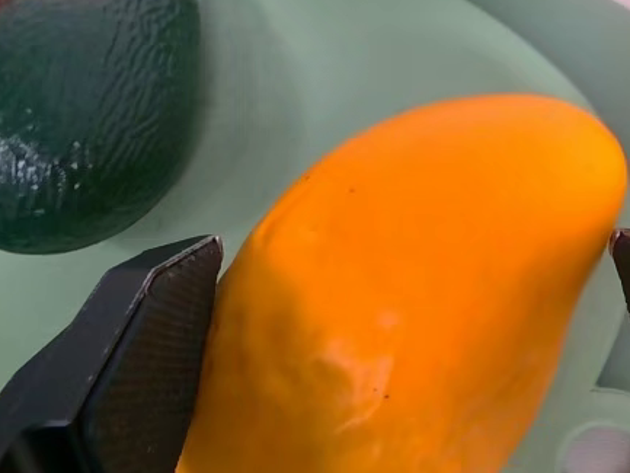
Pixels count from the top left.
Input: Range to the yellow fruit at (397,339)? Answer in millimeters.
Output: Approximately 76 millimeters
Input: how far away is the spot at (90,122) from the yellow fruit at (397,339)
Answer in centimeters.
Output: Approximately 8 centimeters
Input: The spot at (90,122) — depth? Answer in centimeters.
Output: Approximately 12 centimeters
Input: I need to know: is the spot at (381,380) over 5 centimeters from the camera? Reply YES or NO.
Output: YES
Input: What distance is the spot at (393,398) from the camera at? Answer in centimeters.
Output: Approximately 7 centimeters
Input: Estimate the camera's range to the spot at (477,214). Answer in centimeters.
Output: Approximately 8 centimeters
